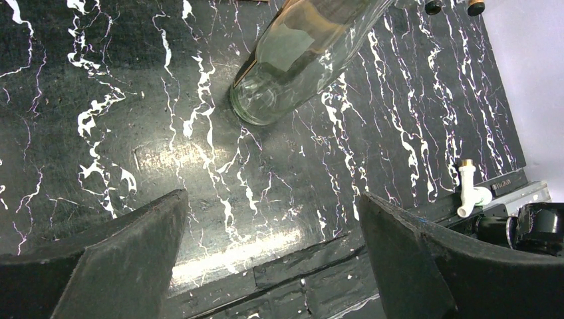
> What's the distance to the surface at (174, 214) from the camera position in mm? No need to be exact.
Around 129mm.
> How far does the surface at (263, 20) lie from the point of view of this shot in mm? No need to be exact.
421mm.
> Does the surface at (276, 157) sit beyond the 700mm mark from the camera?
no
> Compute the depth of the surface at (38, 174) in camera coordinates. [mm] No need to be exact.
Somewhere near 280mm.
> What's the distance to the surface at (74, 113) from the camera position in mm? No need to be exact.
301mm or so.
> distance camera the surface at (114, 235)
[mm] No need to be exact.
That's 84mm.
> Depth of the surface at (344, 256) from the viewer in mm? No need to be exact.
About 425mm.
